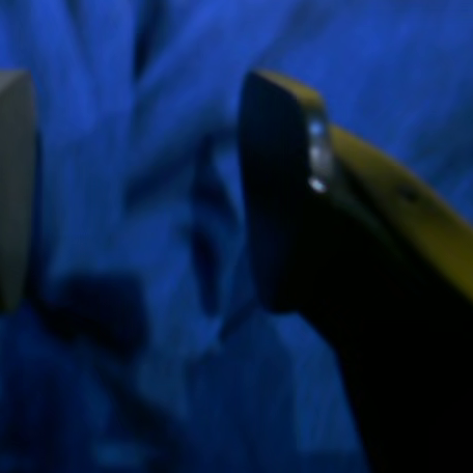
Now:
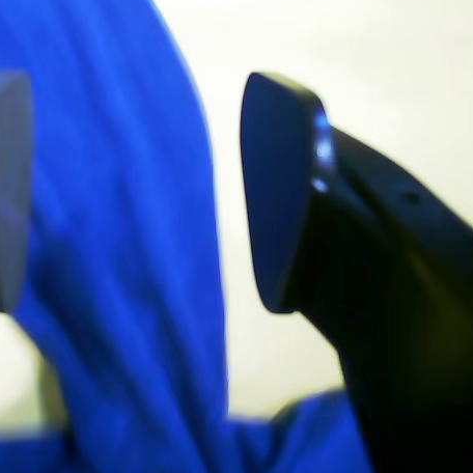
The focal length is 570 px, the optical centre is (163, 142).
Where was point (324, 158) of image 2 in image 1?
on the gripper
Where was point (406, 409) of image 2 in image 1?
on the gripper
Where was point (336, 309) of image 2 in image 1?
on the gripper
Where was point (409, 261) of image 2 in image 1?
on the gripper
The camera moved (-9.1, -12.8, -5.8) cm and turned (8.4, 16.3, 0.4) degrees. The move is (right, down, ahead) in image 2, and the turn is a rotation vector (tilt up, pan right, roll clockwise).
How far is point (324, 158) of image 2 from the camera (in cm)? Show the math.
Match in image 1: it moves with the camera, so can't triangulate
Estimated depth ≈ 8.5 cm
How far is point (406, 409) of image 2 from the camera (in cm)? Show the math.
Match in image 1: it moves with the camera, so can't triangulate
Estimated depth ≈ 7.0 cm
